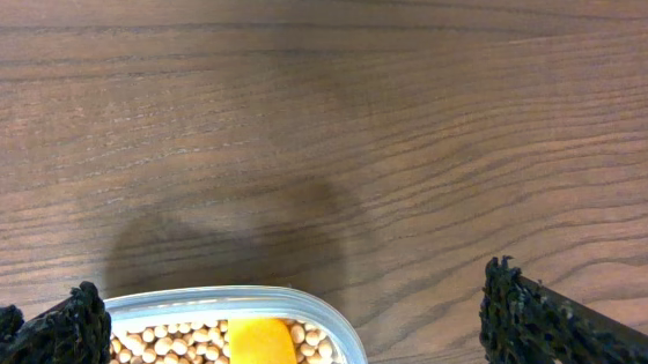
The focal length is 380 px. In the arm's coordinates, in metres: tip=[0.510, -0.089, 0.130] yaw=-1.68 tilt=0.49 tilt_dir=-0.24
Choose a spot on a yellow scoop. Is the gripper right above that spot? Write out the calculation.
Yellow scoop: at (262, 349)
Where the gripper would land: (269, 247)
Error right in the picture ≈ -0.004 m
Error up in the picture ≈ -0.038 m
Picture right, in the arm's axes = (cos(yaw), sin(yaw)) = (cos(-1.68), sin(-1.68)) = (-0.109, -0.994)
Picture up, in the arm's axes = (-sin(yaw), cos(yaw)) = (0.994, -0.109)
Move = error right · picture right + error up · picture up = -0.004 · (-0.109, -0.994) + (-0.038) · (0.994, -0.109) = (-0.037, 0.008) m
Target = tip + move = (0.510, -0.089) + (-0.037, 0.008) = (0.473, -0.081) m
Length of the move = √((-0.037)² + 0.008²) = 0.038 m
Lined up (within 0.02 m)? 0.038 ≥ 0.02, so no
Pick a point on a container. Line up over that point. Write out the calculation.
Container: at (139, 311)
Where the gripper would land: (269, 247)
Error right in the picture ≈ -0.056 m
Error up in the picture ≈ -0.018 m
Picture right, in the arm's axes = (cos(yaw), sin(yaw)) = (cos(-1.68), sin(-1.68)) = (-0.109, -0.994)
Picture up, in the arm's axes = (-sin(yaw), cos(yaw)) = (0.994, -0.109)
Move = error right · picture right + error up · picture up = -0.056 · (-0.109, -0.994) + (-0.018) · (0.994, -0.109) = (-0.012, 0.058) m
Target = tip + move = (0.510, -0.089) + (-0.012, 0.058) = (0.498, -0.031) m
Length of the move = √((-0.012)² + 0.058²) = 0.059 m
Lined up before moving (within 0.02 m)? 0.059 ≥ 0.02, so no
